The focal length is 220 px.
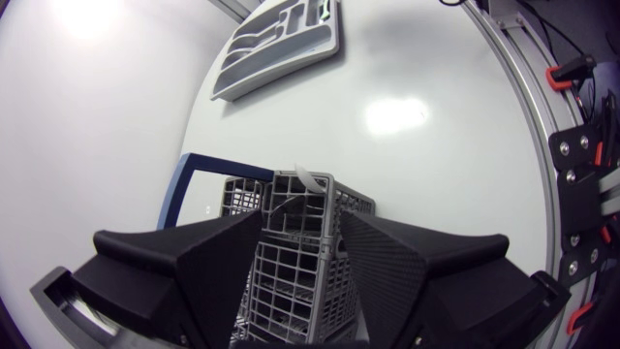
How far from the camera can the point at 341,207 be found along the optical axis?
0.184 metres

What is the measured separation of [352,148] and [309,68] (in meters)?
0.204

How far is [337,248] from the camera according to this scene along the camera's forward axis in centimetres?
17.1

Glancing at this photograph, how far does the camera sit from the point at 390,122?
27.7 cm

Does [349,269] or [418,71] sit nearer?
[349,269]

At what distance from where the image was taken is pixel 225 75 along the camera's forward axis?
0.548 m

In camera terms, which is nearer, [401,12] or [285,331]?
[285,331]

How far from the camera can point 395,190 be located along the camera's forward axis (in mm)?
248

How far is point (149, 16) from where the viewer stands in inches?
24.54

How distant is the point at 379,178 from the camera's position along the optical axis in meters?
0.266

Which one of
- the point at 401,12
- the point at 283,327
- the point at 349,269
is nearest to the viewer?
the point at 283,327

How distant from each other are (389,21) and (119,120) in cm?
79.5

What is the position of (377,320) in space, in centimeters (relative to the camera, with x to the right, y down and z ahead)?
(2.8, 5.9, 6.0)

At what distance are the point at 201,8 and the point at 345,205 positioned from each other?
1201 mm

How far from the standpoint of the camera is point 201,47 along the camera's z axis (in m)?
0.855

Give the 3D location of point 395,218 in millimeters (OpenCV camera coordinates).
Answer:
(113, 72, 238)

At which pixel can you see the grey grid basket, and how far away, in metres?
(301, 243), 0.170 metres

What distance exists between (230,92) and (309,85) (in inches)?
8.57
